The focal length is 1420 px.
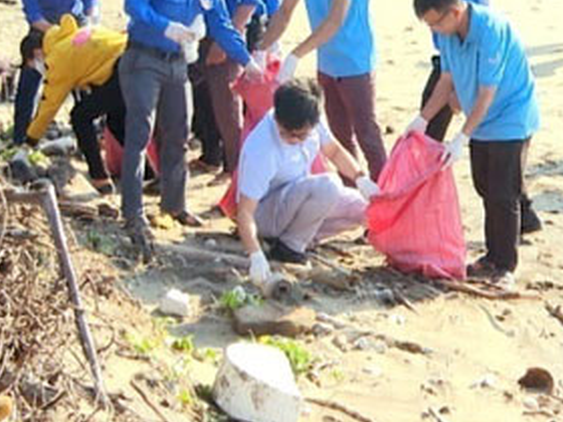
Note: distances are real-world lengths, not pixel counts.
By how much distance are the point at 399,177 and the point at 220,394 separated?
6.31 feet

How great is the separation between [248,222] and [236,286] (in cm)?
30

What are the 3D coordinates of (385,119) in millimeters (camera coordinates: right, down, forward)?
(748, -661, 10215)

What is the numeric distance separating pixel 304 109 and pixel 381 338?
42.6 inches

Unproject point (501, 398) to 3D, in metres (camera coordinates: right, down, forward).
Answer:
(0.89, 0.77, 5.72)

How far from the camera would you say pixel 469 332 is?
6.33 metres

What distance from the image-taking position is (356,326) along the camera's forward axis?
20.5 ft

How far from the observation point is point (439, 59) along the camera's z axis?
748 cm

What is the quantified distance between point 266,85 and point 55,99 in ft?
3.71

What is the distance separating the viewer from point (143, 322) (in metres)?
5.79

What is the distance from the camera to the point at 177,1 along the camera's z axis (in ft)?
22.9

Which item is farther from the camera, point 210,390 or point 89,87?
point 89,87

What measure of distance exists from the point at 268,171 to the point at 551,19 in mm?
8472

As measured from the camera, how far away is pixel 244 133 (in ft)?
26.5

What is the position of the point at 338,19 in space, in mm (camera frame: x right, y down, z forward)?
(294, -984, 7255)

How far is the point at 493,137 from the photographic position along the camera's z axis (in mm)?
6617

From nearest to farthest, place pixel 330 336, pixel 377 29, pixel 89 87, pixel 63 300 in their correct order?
pixel 63 300 < pixel 330 336 < pixel 89 87 < pixel 377 29

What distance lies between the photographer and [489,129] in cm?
661

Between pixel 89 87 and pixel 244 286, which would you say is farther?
pixel 89 87

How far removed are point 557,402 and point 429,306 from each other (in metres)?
1.01

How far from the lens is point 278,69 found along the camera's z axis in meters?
8.06

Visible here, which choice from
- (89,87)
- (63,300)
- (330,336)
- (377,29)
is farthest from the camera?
(377,29)

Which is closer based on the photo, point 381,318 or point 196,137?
point 381,318
